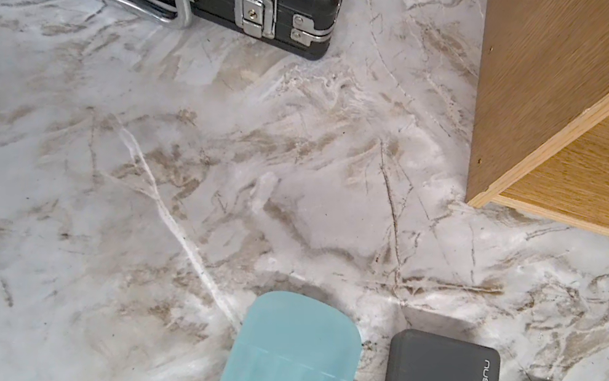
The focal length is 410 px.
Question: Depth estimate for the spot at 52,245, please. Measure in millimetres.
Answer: 265 millimetres

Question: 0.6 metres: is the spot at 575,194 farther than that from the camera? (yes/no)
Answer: No

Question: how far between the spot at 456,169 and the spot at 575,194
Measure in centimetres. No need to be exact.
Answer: 9 centimetres

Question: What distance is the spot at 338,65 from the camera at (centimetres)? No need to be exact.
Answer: 33 centimetres

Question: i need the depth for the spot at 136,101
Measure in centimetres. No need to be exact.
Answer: 30 centimetres

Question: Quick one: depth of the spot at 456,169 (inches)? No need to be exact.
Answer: 12 inches

